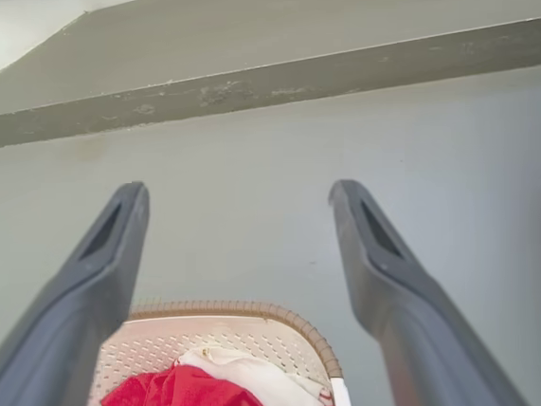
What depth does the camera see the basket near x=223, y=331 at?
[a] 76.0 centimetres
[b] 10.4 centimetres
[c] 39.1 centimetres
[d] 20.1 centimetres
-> c
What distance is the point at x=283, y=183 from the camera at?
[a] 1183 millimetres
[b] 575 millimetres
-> b
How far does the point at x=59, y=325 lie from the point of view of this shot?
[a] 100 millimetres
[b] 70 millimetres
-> b
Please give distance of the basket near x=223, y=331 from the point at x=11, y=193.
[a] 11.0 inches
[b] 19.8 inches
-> b
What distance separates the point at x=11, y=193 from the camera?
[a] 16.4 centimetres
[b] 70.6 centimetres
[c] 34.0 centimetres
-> b
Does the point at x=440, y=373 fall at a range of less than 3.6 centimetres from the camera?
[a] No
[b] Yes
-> a
